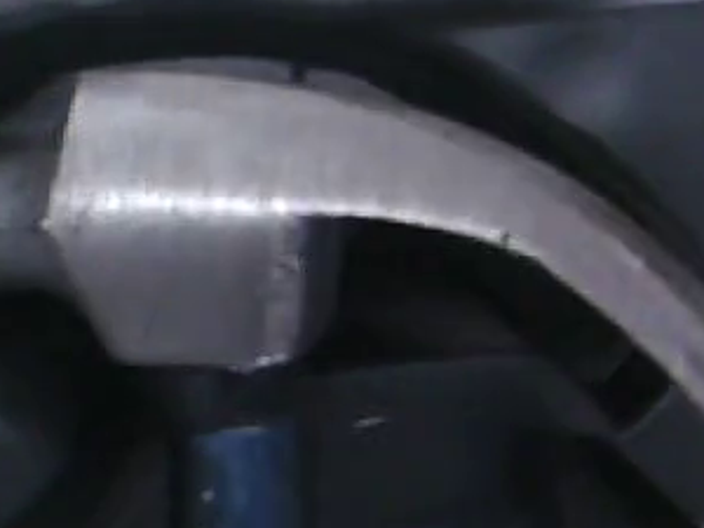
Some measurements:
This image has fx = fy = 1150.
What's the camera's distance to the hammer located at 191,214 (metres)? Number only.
0.102

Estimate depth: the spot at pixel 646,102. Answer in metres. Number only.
0.121

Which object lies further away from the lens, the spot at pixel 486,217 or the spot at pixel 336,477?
spot at pixel 336,477

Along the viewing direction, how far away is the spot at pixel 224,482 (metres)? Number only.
0.113

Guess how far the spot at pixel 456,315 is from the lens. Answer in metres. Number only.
0.133

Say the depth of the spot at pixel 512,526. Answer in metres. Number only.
0.133

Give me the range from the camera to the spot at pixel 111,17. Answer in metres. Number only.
0.118

